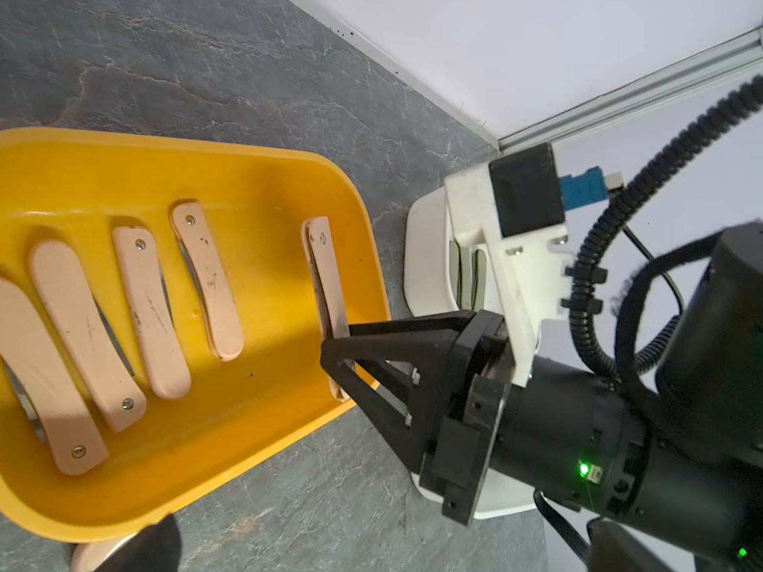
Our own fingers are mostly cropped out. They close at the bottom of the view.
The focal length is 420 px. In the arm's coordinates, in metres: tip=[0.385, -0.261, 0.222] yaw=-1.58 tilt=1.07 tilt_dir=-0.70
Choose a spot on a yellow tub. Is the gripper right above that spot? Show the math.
Yellow tub: pixel (30, 184)
Going straight down, the gripper lands at: (102, 490)
Offset right in the image ≈ -0.051 m
Offset up in the image ≈ 0.131 m
Image right, in the arm's axes = (cos(yaw), sin(yaw)) = (cos(-1.58), sin(-1.58)) = (-0.009, -1.000)
Image up, in the arm's axes = (-sin(yaw), cos(yaw)) = (1.000, -0.009)
Move = offset right · image right + offset up · image up = -0.051 · (-0.009, -1.000) + 0.131 · (1.000, -0.009) = (0.131, 0.050) m
Target = tip + move = (0.385, -0.261) + (0.131, 0.050) = (0.516, -0.211) m
Length of the move = √(0.131² + 0.050²) = 0.140 m
Lined up (within 0.02 m)? 0.140 ≥ 0.02, so no
